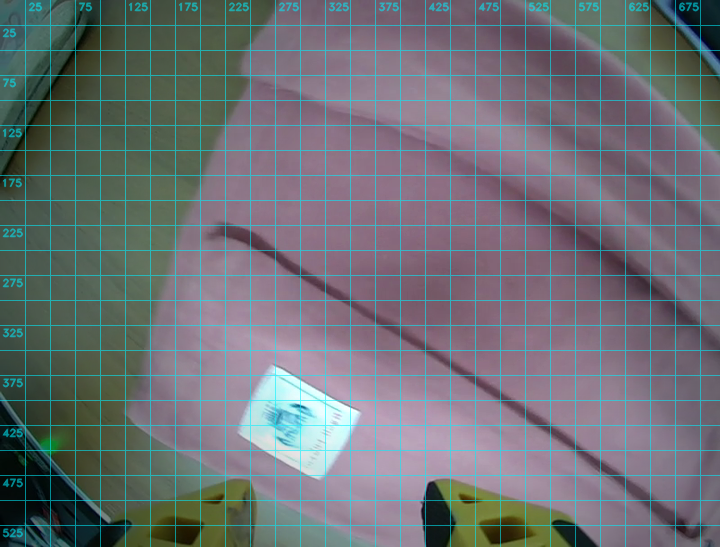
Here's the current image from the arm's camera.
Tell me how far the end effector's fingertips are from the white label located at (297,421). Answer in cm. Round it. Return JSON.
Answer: {"answer_cm": 8}
